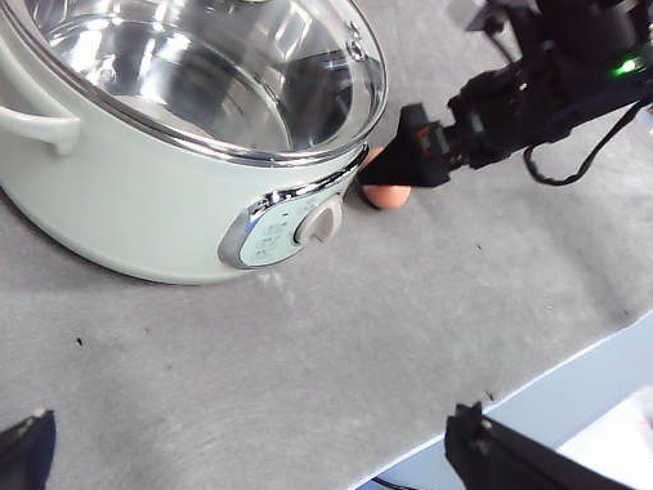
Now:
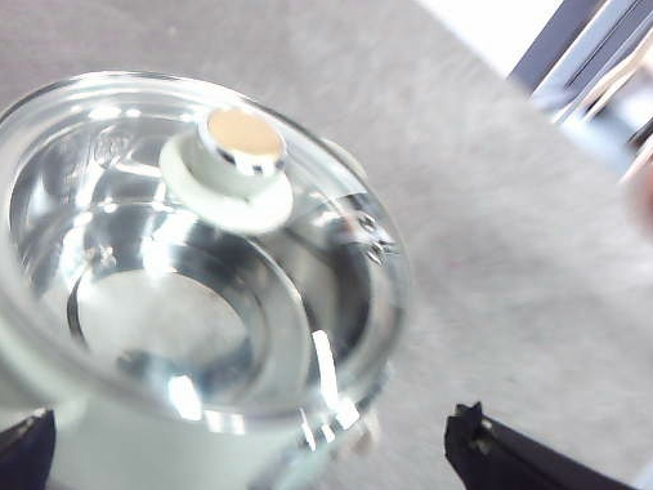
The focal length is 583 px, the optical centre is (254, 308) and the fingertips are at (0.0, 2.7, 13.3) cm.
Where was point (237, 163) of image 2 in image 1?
out of view
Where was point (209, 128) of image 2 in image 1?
out of view
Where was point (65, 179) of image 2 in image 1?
out of view
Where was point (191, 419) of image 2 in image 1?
[175, 139]
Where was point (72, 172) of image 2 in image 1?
out of view
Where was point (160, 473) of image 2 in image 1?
[144, 210]
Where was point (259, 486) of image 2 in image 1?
[231, 247]
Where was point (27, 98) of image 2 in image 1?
out of view
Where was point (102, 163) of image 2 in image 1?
out of view
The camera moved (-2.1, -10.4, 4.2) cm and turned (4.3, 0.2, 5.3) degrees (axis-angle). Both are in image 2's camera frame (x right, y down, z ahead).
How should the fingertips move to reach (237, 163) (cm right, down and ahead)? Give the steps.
Same point in image 1: out of view, so can't triangulate
Depth ≈ 27.1 cm
Right of the camera = (x − centre x) × depth / focal length = (237 − 254) × 27.1 / 583 = -0.8 cm
Down from the camera = (y − centre y) × depth / focal length = (163 − 308) × 27.1 / 583 = -6.7 cm
Offset = (right, down, depth) − fingertips = (-0.8, -6.7, 27.1) − (0.0, 2.7, 13.3) = (-0.8, -9.4, 13.8) cm
Is that point where the fingertips would close? no
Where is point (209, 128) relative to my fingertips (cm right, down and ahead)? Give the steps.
Same point in image 1: out of view, so can't triangulate
Depth ≈ 27.4 cm
Right of the camera = (x − centre x) × depth / focal length = (209 − 254) × 27.4 / 583 = -2.1 cm
Down from the camera = (y − centre y) × depth / focal length = (128 − 308) × 27.4 / 583 = -8.5 cm
Offset = (right, down, depth) − fingertips = (-2.1, -8.5, 27.4) − (0.0, 2.7, 13.3) = (-2.1, -11.2, 14.1) cm
Is that point where the fingertips would close? no
